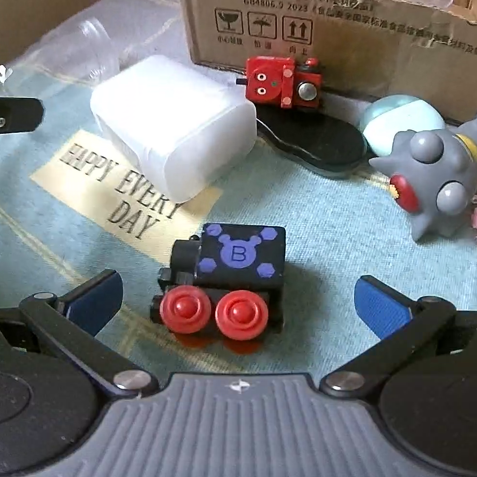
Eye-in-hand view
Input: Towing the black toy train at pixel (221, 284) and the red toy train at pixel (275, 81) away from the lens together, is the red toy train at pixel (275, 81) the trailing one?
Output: no
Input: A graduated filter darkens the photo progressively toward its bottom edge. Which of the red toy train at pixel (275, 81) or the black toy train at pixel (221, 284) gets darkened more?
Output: the black toy train
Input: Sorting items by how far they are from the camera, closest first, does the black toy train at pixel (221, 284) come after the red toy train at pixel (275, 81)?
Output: no
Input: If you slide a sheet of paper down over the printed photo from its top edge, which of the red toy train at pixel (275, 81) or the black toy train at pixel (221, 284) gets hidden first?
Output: the red toy train
